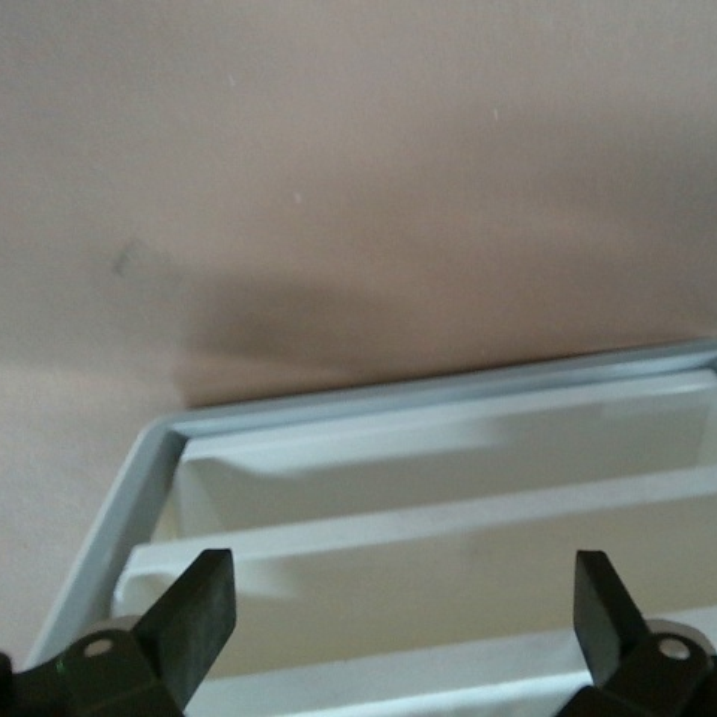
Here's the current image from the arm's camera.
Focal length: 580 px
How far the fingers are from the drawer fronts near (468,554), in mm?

Approximately 51 millimeters.

